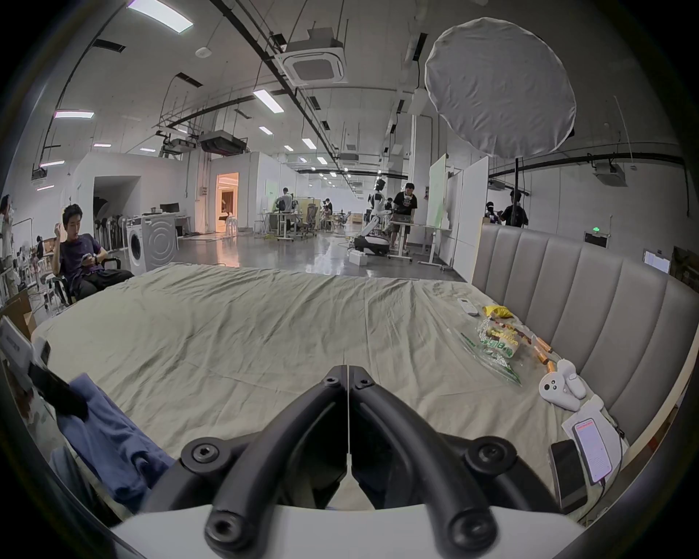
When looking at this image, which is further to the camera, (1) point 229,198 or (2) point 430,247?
(1) point 229,198

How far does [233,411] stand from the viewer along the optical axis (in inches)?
10.63

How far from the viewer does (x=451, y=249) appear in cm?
342.5

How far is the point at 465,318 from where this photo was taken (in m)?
0.652

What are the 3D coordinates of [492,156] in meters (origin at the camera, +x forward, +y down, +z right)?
(0.877, -0.722, 0.836)

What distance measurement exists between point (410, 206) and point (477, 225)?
194.0 centimetres

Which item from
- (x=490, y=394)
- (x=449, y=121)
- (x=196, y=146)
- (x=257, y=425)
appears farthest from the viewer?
(x=196, y=146)

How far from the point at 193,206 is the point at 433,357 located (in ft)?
26.851

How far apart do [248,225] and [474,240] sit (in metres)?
6.864

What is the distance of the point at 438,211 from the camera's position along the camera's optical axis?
11.912ft

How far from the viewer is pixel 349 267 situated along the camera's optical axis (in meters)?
3.209

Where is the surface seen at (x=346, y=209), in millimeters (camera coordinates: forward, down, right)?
(7145, -2507, -114)

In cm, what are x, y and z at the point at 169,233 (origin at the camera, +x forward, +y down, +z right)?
(200.1, -61.6, -238.5)

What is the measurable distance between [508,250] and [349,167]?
7595mm

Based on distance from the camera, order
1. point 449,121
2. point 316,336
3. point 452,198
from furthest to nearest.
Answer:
1. point 452,198
2. point 449,121
3. point 316,336

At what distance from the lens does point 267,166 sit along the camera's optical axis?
6.523m

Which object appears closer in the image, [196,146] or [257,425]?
[257,425]

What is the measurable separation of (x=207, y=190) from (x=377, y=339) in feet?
27.850

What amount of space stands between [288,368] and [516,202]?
1.595 metres

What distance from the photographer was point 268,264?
3257 mm

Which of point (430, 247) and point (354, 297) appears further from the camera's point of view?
point (430, 247)

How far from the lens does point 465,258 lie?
2790mm

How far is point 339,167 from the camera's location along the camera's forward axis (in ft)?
22.774
